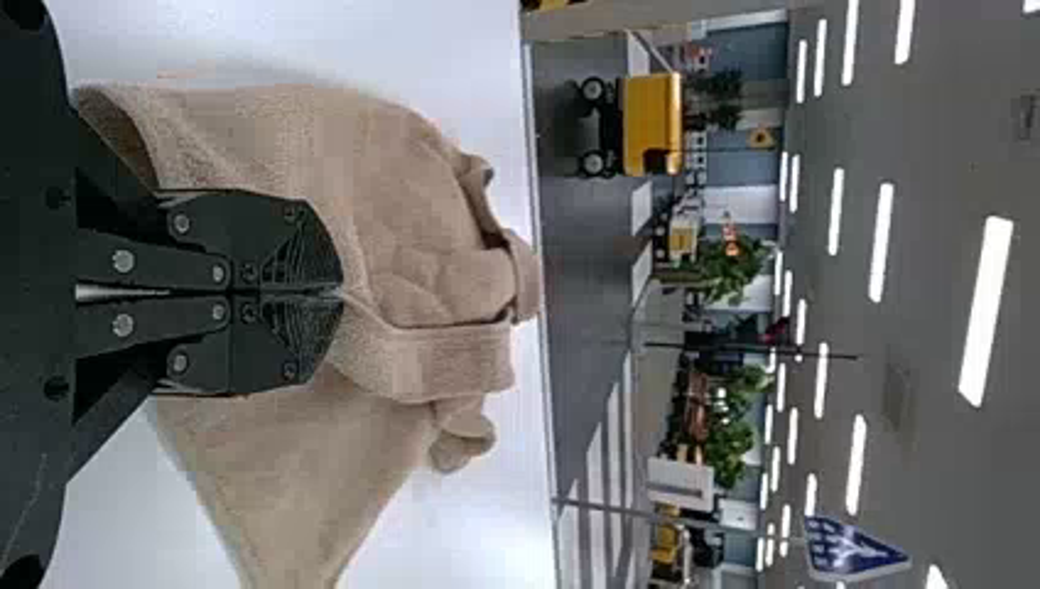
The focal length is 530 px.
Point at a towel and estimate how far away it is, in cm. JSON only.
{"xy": [300, 455], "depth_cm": 28.4}
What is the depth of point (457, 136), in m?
0.45
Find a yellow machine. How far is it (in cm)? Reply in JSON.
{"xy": [636, 104], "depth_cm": 388.7}
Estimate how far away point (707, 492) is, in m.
7.13
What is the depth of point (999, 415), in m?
3.28
